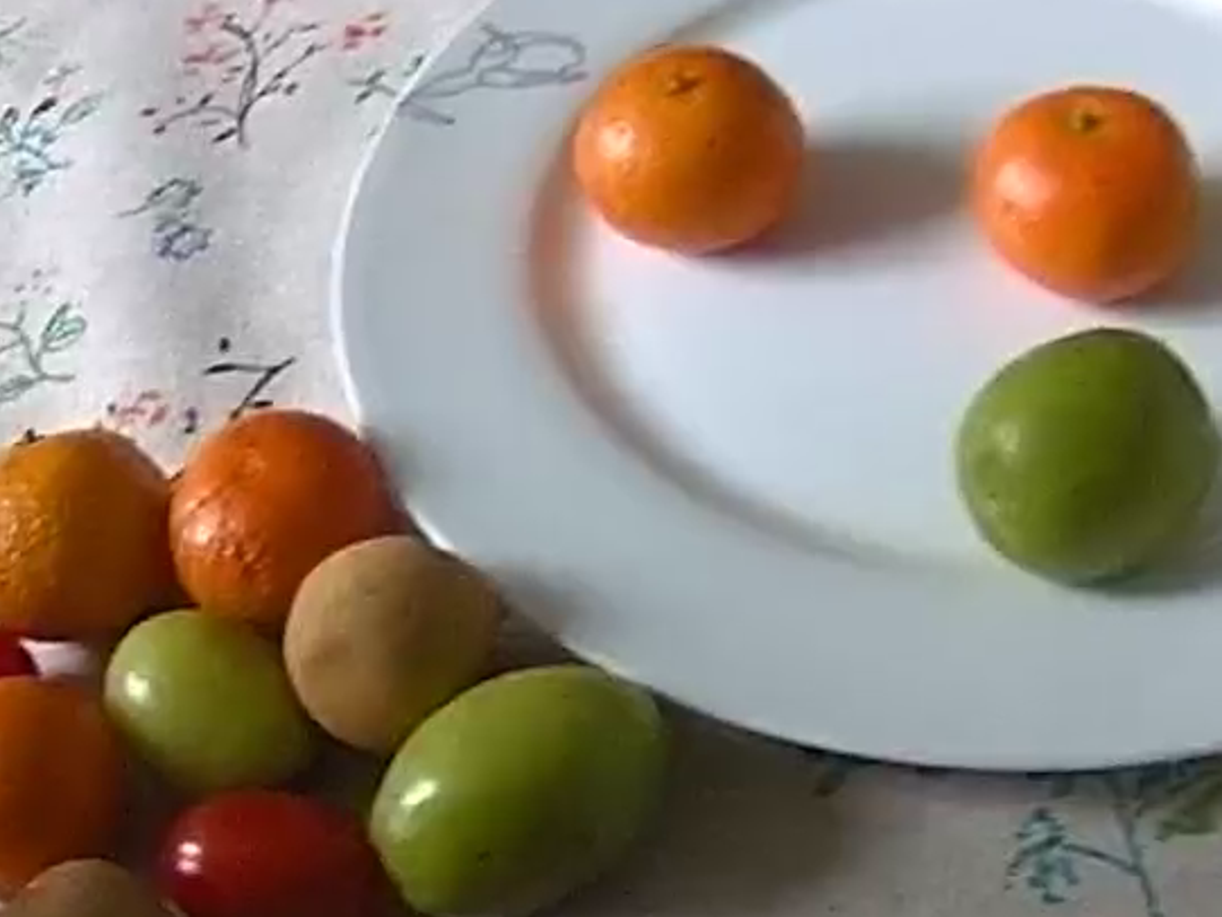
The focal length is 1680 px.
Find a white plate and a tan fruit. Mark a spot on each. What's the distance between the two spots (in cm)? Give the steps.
White plate: at (685, 461), depth ≈ 22.7 cm
Tan fruit: at (396, 624), depth ≈ 20.1 cm
Difference across the image ≈ 4.5 cm
Depth difference = 22.7 - 20.1 = 2.6 cm
Straight-line distance = √(difference across the image² + depth difference²) = √(4.5² + 2.6²) = 5.2 cm
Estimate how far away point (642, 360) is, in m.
0.24
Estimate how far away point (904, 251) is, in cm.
24.1
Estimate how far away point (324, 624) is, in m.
0.20
